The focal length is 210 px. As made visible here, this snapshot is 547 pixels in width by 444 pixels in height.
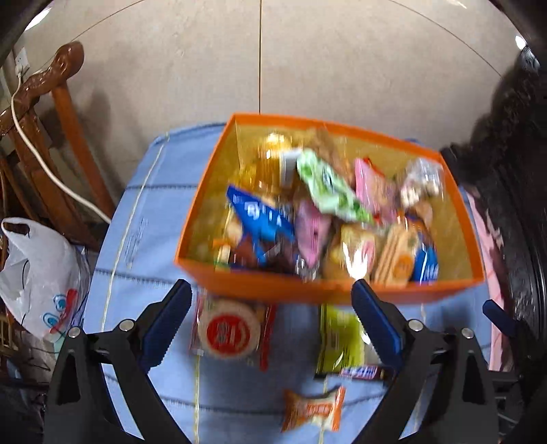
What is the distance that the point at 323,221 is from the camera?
0.204 meters

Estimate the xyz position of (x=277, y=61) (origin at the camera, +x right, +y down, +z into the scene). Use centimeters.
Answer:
(1.0, -26.7, 25.4)

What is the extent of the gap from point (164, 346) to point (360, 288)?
9.5 centimetres

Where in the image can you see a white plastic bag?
[38,273]

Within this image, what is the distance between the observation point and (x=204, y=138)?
0.396 m

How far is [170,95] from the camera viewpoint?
295 millimetres

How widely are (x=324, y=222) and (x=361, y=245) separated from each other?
0.043 m

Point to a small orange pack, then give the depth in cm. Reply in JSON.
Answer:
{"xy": [313, 408], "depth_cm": 17.0}

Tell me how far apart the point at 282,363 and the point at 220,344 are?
0.077 meters

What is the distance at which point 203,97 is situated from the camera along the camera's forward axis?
30.8 centimetres

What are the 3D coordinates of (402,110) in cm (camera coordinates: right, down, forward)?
(25.8, -23.6, 30.4)

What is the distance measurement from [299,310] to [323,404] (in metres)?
0.126

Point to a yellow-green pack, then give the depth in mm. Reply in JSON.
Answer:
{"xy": [338, 342], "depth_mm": 215}

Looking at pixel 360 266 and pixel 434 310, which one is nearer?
pixel 360 266

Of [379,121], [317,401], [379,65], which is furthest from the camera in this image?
[379,121]

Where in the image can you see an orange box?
(260, 289)

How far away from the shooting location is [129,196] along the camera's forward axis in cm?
33.6

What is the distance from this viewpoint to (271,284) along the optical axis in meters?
0.169

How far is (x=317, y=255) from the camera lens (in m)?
0.203

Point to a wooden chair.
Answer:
(69, 126)

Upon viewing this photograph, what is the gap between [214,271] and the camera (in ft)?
0.529

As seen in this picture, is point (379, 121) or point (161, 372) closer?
point (161, 372)

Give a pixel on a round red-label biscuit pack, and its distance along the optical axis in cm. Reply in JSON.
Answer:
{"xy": [227, 330], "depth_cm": 22.2}
